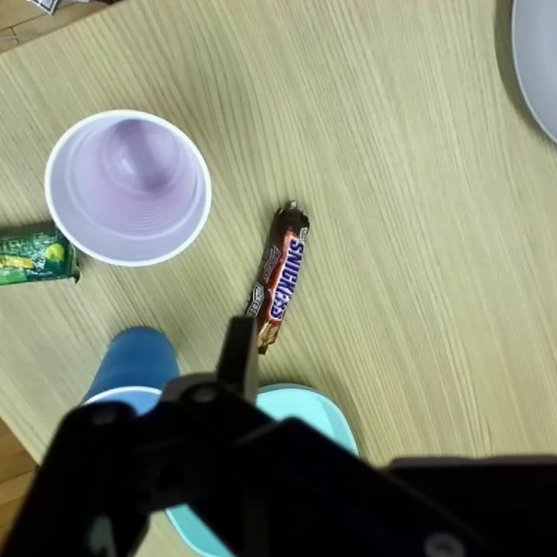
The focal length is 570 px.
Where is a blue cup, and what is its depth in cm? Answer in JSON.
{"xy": [138, 368], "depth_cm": 41.4}
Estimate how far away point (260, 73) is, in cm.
42.7
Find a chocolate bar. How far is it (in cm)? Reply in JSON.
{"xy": [272, 291], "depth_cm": 46.3}
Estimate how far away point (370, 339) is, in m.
0.53
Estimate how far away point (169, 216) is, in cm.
38.7
